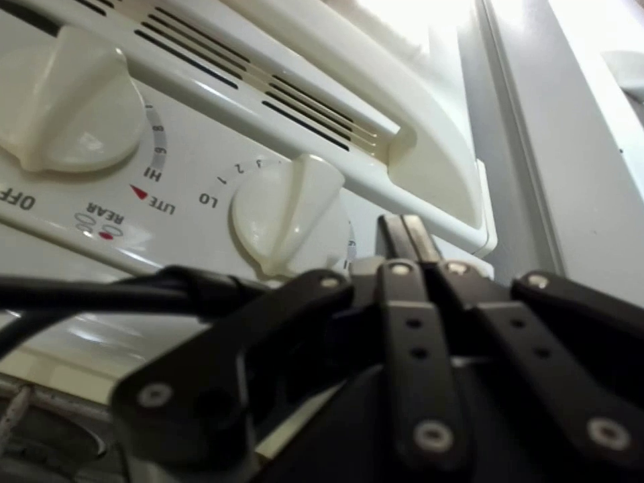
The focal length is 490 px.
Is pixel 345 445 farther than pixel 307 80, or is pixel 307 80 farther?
pixel 307 80

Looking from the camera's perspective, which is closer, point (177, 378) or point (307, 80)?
point (177, 378)

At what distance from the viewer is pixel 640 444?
0.068 m

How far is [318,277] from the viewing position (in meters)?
0.121

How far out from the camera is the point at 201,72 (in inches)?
9.21

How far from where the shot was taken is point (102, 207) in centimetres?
17.6

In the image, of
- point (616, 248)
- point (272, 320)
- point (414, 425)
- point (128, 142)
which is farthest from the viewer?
point (616, 248)

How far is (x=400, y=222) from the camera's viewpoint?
0.158m

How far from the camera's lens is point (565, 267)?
0.904 feet

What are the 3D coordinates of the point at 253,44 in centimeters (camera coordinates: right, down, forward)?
(-3.4, -9.9, 24.8)

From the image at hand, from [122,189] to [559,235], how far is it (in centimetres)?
24.3

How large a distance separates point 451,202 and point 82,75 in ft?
0.619

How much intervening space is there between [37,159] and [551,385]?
0.167m

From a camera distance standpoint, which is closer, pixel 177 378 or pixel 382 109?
pixel 177 378

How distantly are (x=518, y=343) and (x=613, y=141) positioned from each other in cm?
25.9

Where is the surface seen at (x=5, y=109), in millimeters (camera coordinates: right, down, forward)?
(-108, -45, 169)

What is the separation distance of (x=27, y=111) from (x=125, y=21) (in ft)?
0.289

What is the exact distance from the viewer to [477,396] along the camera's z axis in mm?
86

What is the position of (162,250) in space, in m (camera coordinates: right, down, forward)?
(-0.057, 0.003, 0.178)

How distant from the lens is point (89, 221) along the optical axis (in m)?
0.171

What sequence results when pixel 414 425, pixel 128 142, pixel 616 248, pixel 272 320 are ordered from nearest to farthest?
pixel 414 425, pixel 272 320, pixel 128 142, pixel 616 248

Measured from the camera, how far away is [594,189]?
0.288m
